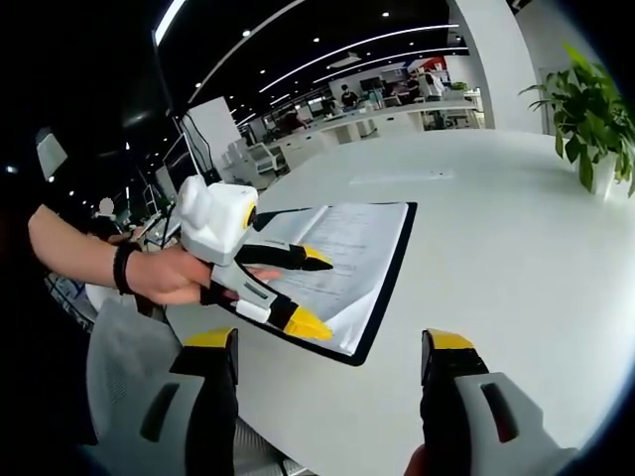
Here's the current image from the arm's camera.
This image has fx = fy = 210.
whether the spot at pixel [146, 266] is farther from the viewer than the spot at pixel [317, 108]
True or false?
Answer:
False.
whether the spot at pixel [200, 96] is farther from the viewer than the spot at pixel [296, 77]
True or false?
Answer:
False.
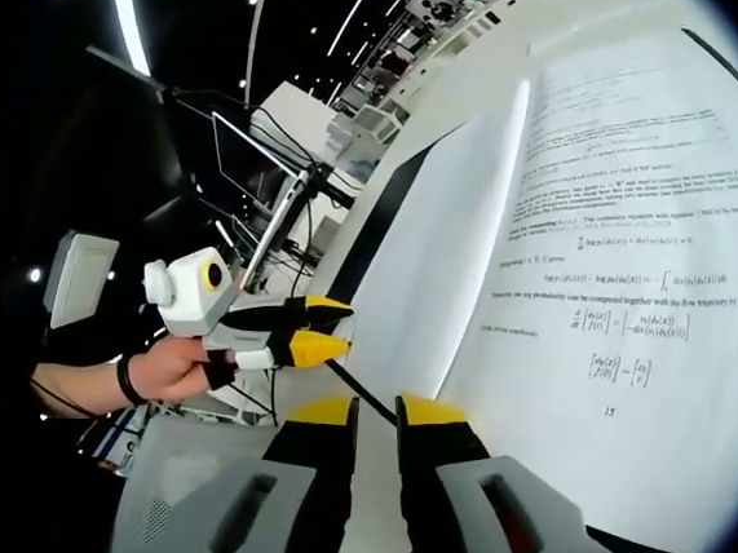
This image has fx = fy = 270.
whether the spot at pixel [275, 225] is farther from the viewer than the spot at pixel [499, 433]
True or false?
Answer:
True.
whether the spot at pixel [394, 473] is farther from the viewer than the spot at pixel [602, 240]
True or false?
Answer:
True.
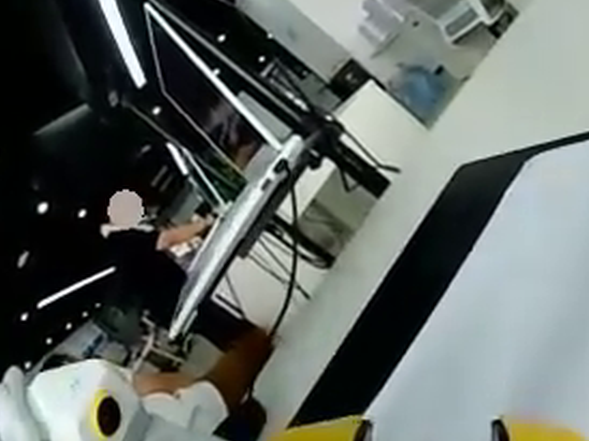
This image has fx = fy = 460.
whether the spot at pixel [519, 291] is farther from the viewer than the spot at pixel [385, 263]
True or false?
Answer:
False.
whether the spot at pixel [525, 295] is farther from the viewer than the spot at pixel [231, 248]
True or false?
Answer:
False.
